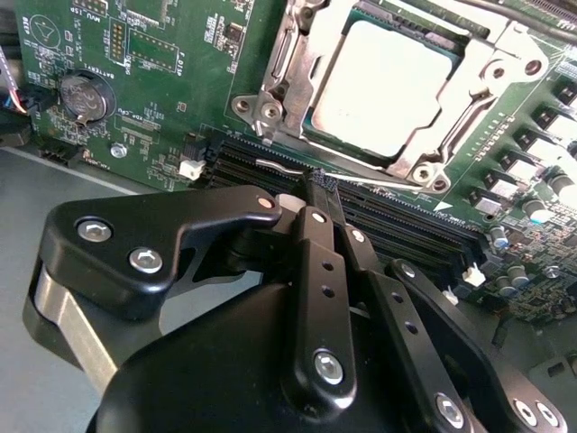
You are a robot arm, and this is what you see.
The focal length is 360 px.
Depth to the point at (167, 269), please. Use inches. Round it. Approximately 3 in
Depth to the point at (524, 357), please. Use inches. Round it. Approximately 8 in
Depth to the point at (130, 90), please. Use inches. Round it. Approximately 6 in
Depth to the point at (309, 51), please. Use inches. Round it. Approximately 5 in
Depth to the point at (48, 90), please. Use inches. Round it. Approximately 6 in
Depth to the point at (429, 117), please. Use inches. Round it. Approximately 5 in
